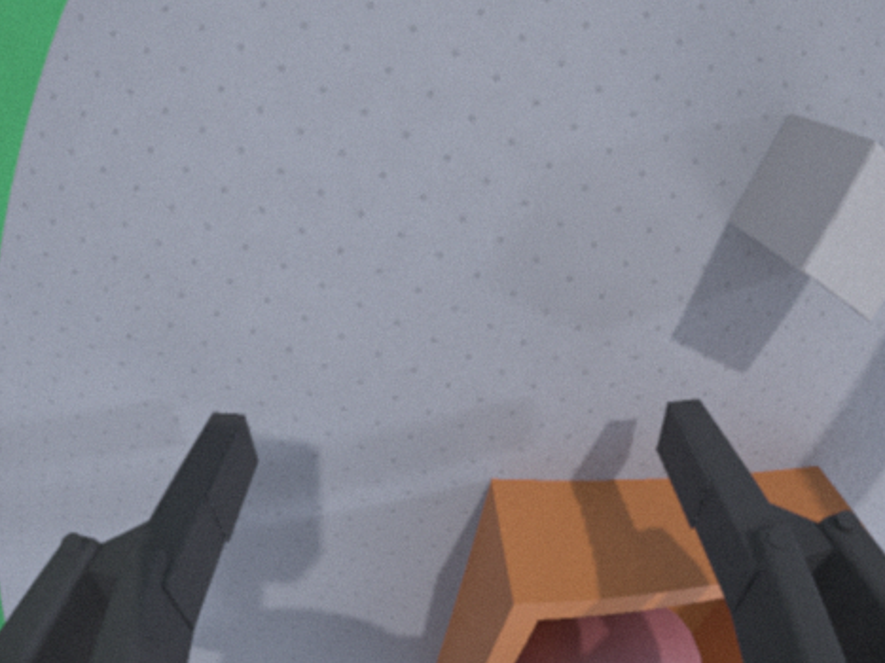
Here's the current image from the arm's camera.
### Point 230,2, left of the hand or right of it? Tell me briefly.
Left!

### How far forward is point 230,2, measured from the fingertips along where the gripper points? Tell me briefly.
12 mm from the fingertips.

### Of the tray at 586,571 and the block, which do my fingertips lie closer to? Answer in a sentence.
The tray is nearest.

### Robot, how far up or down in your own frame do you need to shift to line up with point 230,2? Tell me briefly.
90 mm up in the tool frame.

